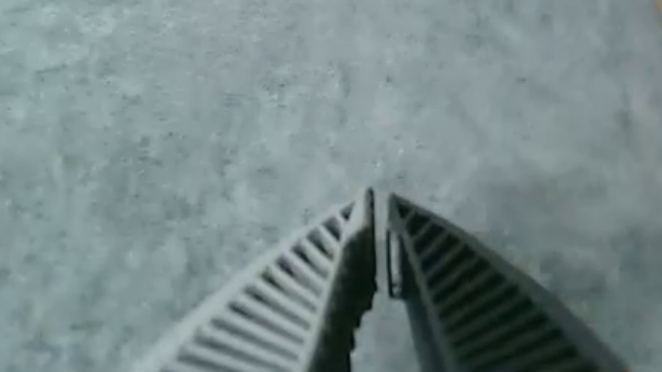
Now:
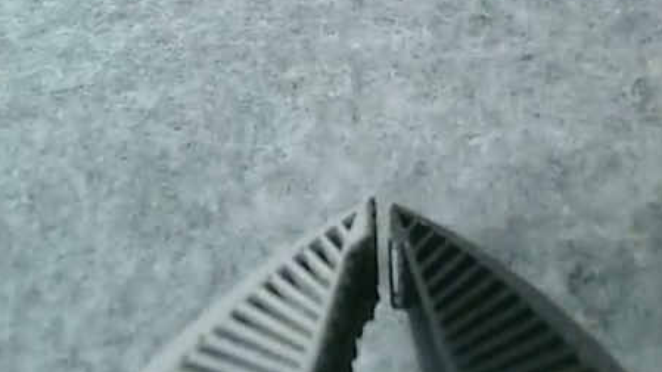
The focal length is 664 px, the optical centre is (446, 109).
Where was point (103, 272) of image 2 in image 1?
[76, 257]
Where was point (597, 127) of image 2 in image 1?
[582, 154]
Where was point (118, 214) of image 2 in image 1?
[95, 199]
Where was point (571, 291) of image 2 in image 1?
hidden
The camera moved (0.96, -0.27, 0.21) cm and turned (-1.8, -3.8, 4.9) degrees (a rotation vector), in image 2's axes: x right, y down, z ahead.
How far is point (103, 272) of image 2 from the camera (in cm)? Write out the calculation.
In image 1: (76, 257)
Lens distortion: small
Corrected for the turn = (76, 257) rotated by (1.8, 3.8, -4.9) degrees = (146, 259)
Shift in x = 146 - 103 = 43 px
Pixels from centre = 146 - 446 = -300 px
Depth = (focal length * move right - pixels from centre * move ahead) / shift = (664 * 0.96 - (-300) * 0.21) / 43 = (637.44 - (-63)) / 43 = 700.44 / 43 = 16.3 cm
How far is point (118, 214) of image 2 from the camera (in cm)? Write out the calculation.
In image 1: (95, 199)
Lens distortion: small
Corrected for the turn = (95, 199) rotated by (1.8, 3.8, -4.9) degrees = (158, 202)
Shift in x = 158 - 118 = 40 px
Pixels from centre = 158 - 446 = -288 px
Depth = (focal length * move right - pixels from centre * move ahead) / shift = (664 * 0.96 - (-288) * 0.21) / 40 = (637.44 - (-60.48)) / 40 = 697.92 / 40 = 17.4 cm
